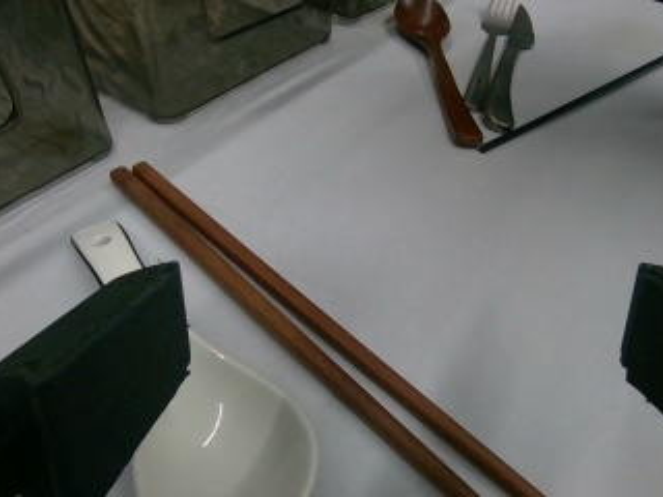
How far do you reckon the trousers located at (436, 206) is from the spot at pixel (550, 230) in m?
I'd need a view that shows the trousers, and this one doesn't.

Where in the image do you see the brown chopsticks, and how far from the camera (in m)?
(301, 338), 0.149 m

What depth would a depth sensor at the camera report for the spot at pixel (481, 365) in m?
about 0.151 m

